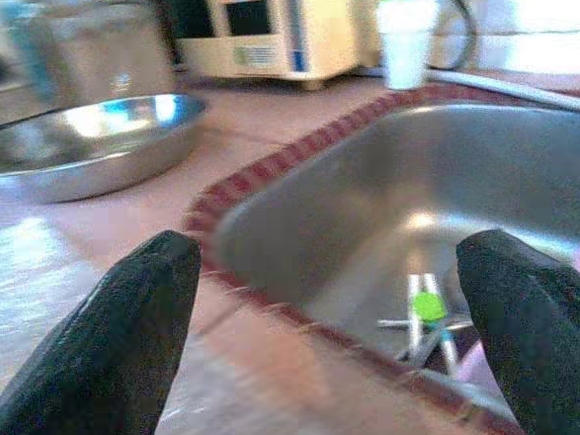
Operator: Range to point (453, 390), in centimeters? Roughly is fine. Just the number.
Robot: 12
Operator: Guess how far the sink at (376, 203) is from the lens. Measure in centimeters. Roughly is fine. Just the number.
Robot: 39
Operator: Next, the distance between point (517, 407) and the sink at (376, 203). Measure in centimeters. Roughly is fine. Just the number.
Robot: 33
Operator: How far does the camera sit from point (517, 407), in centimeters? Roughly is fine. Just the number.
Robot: 8
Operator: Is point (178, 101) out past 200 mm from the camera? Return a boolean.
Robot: true
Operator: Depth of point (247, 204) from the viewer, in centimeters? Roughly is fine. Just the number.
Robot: 27
